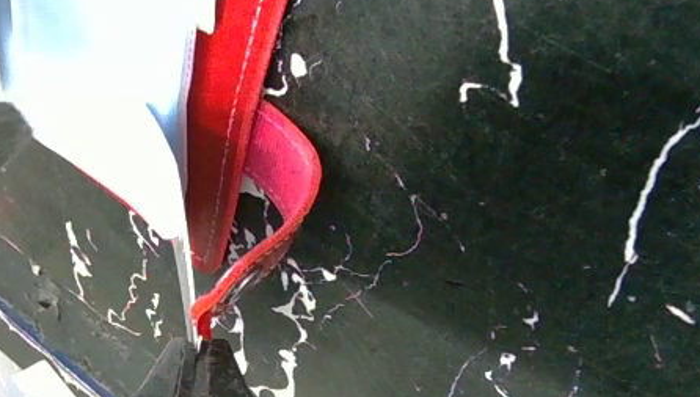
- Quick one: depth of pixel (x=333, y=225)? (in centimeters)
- About 15.4cm
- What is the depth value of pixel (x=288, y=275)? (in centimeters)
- About 17.3cm
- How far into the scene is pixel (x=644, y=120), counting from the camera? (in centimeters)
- About 10.7cm
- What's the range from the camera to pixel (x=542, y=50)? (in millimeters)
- About 110mm
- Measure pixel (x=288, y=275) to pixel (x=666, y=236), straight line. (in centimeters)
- About 8.8cm
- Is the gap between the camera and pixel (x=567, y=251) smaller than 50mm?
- No
